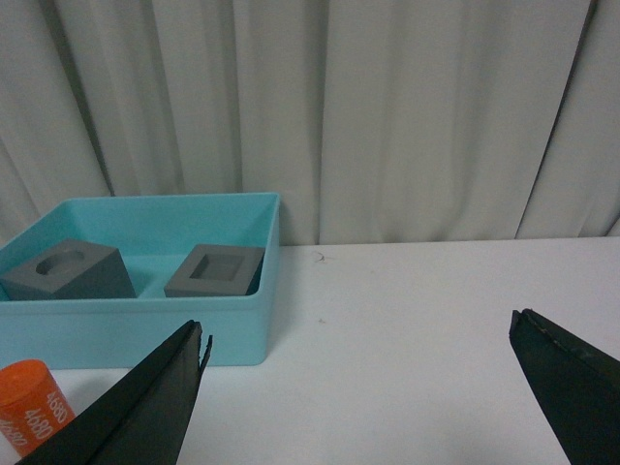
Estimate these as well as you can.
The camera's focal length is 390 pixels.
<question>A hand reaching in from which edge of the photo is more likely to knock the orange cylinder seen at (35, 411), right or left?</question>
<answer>left</answer>
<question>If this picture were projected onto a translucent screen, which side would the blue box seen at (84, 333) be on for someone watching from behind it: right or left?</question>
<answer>right</answer>
